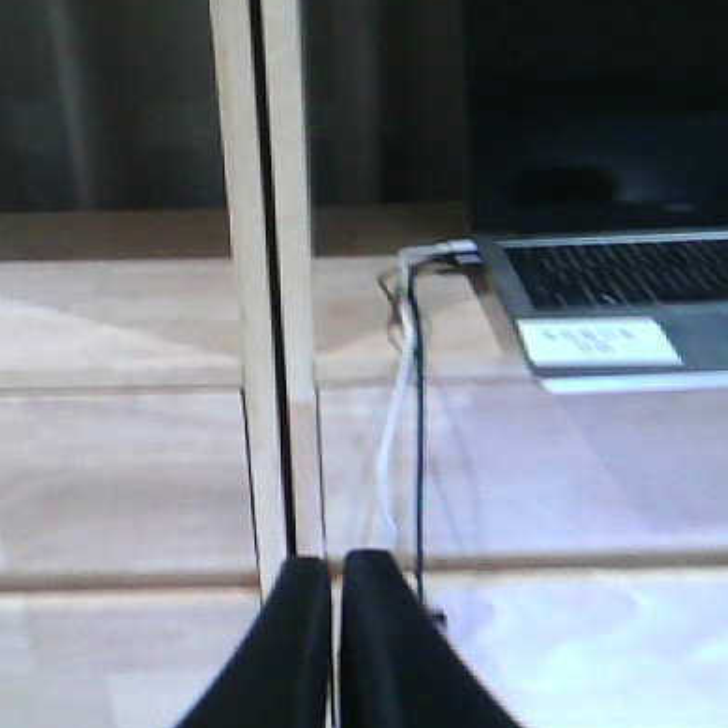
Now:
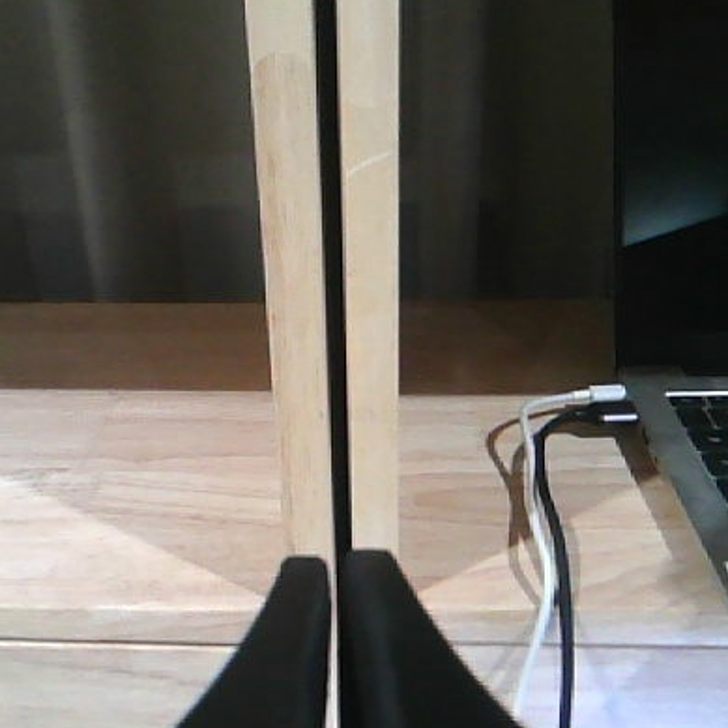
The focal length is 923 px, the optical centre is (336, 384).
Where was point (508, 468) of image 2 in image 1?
[391, 292]
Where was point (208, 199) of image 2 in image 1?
[170, 135]
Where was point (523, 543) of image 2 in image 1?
[396, 327]
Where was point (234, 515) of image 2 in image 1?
[203, 320]
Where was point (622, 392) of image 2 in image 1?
[471, 244]
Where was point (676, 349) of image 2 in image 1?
[512, 218]
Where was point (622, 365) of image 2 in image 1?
[472, 230]
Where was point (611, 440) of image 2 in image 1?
[462, 275]
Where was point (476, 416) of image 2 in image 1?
[371, 266]
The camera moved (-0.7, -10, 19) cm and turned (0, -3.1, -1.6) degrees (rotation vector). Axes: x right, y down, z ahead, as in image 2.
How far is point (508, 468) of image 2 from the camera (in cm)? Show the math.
Match in image 1: (391, 292)
Lens distortion: small
Without the rotation = (391, 292) rotated by (0, 3.1, 1.6) degrees = (444, 294)
Parallax in y = 294 − 468 = -174 px
Pixels from centre = 294 − 384 = -90 px
Depth = (focal length × move down − pixels from centre × move ahead) ÷ parallax = (923 × (-10) − (-90) × 19) ÷ (-174) = (-9230 − (-1710)) ÷ (-174) = -7520 ÷ (-174) = 43.2 cm
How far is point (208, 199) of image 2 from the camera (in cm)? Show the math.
Match in image 1: (170, 135)
Lens distortion: small
Without the rotation = (170, 135) rotated by (0, 3.1, 1.6) degrees = (228, 133)
Parallax in y = 133 − 199 = -66 px
Pixels from centre = 133 − 384 = -251 px
Depth = (focal length × move down − pixels from centre × move ahead) ÷ parallax = (923 × (-10) − (-251) × 19) ÷ (-66) = (-9230 − (-4769)) ÷ (-66) = -4461 ÷ (-66) = 67.6 cm
